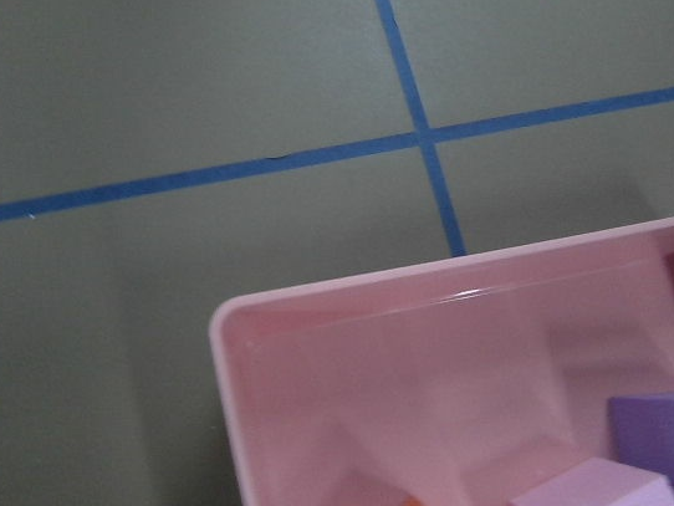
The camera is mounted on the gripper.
What's the camera's distance to the spot at [147, 418]?
[A] 47.7 cm
[B] 32.8 cm
[B] 32.8 cm
Where along the depth axis is the spot at [622, 331], counting from the camera?
[A] 57.6 cm
[B] 35.6 cm
[C] 21.9 cm
[B] 35.6 cm
Quick one: depth of the spot at [148, 489]?
[A] 32.0 cm
[B] 50.4 cm
[C] 20.4 cm
[A] 32.0 cm
How far off is the spot at [458, 261] from whoever took this picture?
[A] 5.5 cm
[B] 26.6 cm
[C] 12.1 cm
[D] 2.5 cm
[B] 26.6 cm
